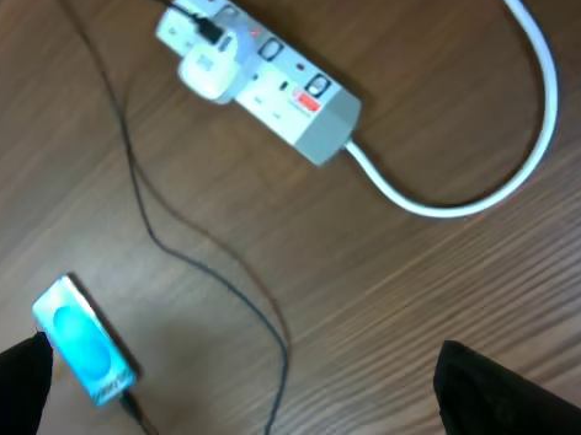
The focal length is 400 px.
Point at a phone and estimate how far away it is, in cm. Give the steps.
Pixel: (79, 336)
Opposite edges: (48, 288), (119, 395)
Size in the image = sqrt((119 - 48)^2 + (395 - 288)^2) = 128 px
Actual size: about 14.6 cm
Distance = focal length * actual size / size in the image = 400 * 14.6 / 128 = 45.6 cm
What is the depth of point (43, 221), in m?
0.469
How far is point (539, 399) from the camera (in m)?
0.065
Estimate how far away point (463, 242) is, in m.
0.341
